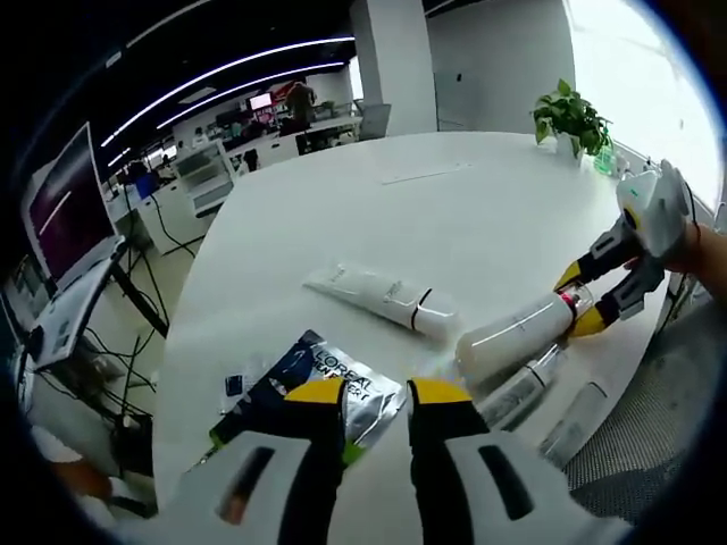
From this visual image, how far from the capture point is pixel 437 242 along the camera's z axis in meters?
0.33

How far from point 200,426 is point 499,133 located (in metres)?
1.60

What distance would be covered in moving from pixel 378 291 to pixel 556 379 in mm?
202

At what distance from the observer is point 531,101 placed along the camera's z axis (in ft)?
5.49

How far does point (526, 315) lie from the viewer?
0.17 m

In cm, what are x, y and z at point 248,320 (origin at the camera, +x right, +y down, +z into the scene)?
(-14.8, 5.9, 26.7)

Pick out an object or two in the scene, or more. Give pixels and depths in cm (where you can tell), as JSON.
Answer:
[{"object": "round white table", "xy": [454, 204], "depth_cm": 41.2}, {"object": "potted plant", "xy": [570, 117]}, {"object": "sachet", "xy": [290, 369], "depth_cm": 20.6}]

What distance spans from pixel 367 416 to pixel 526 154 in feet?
3.23

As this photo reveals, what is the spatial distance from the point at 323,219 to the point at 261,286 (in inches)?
6.99

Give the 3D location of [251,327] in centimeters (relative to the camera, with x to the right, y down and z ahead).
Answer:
(-13.8, 6.5, 25.7)

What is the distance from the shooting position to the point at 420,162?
62.3 centimetres

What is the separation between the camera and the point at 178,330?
264mm

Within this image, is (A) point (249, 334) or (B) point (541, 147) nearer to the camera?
(A) point (249, 334)

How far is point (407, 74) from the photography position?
2141 mm

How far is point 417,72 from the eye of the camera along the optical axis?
7.033 ft

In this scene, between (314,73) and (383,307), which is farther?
(314,73)

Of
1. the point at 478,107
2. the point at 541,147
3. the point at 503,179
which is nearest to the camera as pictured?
the point at 503,179

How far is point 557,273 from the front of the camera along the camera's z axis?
0.25m
